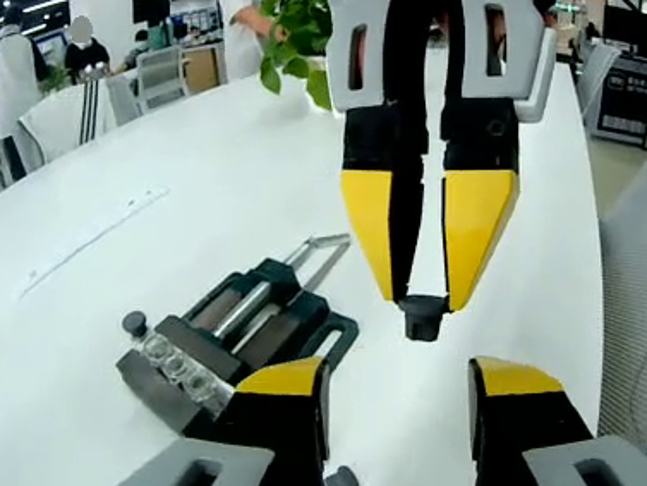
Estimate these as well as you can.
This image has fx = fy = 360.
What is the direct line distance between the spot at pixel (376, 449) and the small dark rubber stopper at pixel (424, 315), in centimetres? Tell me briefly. Just about 12.9 cm.
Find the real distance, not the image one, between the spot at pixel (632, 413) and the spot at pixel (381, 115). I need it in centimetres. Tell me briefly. Roughly 25.8 cm in a straight line.
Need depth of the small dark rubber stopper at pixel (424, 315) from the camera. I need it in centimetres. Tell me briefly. Maybe 11.9 cm.
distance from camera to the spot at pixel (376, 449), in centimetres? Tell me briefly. 19.7 cm.
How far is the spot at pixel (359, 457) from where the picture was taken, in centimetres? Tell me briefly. About 19.4 cm.
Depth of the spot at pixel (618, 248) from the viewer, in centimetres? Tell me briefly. Estimated at 28.0 cm.
